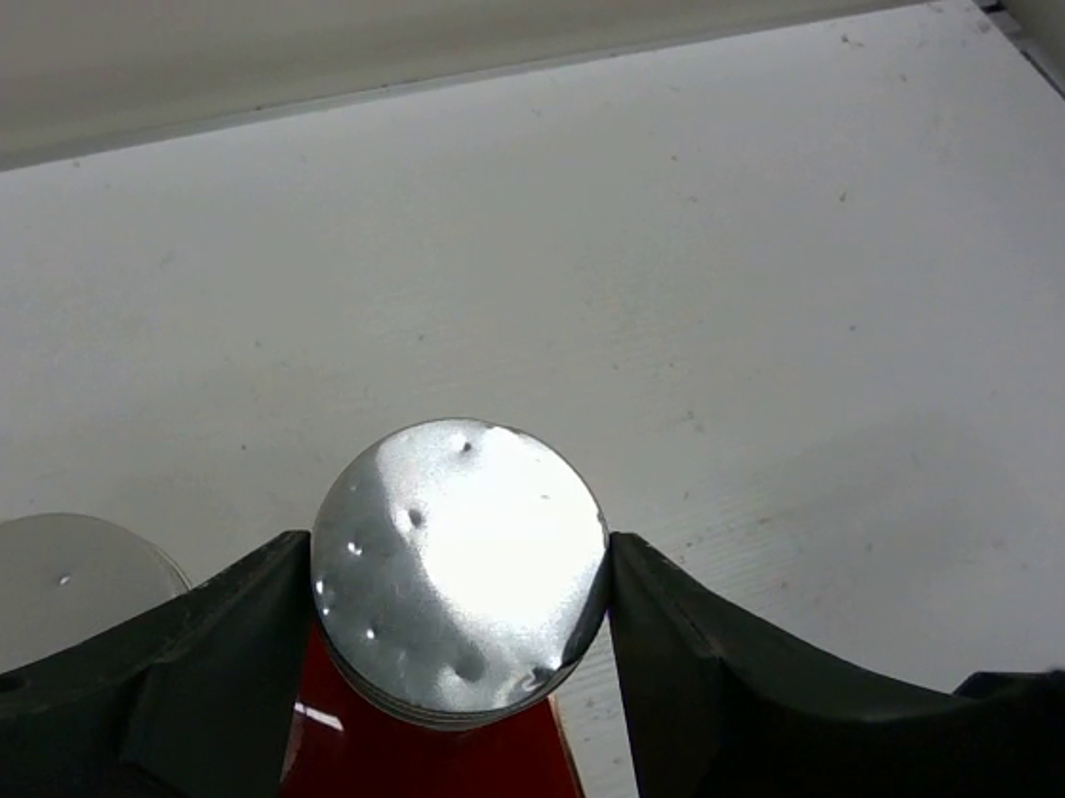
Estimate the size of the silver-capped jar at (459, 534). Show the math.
Real size ~ 5.8 cm
Endpoints: (459, 419), (459, 728)
Size in the image = 728 - 419 = 309 px
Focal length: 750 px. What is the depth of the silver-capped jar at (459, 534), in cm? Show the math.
Depth = focal length * real size / size in the image = 750 * 5.8 / 309 = 14.1 cm
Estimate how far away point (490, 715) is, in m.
0.130
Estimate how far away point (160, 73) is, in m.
0.393
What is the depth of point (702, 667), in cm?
8.2
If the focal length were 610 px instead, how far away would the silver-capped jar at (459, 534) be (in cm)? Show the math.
Depth = focal length * real size / size in the image = 610 * 5.8 / 309 = 11.4 cm
